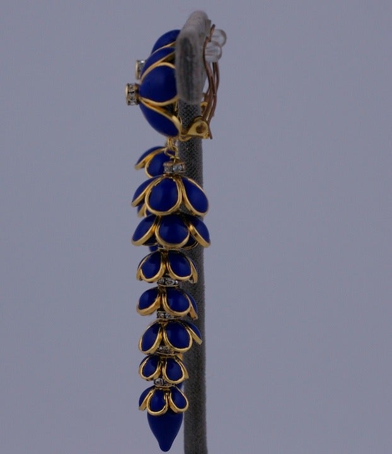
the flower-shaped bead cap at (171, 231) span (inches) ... 0.7
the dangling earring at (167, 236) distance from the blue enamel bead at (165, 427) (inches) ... 1.9
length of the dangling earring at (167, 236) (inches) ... 3.9
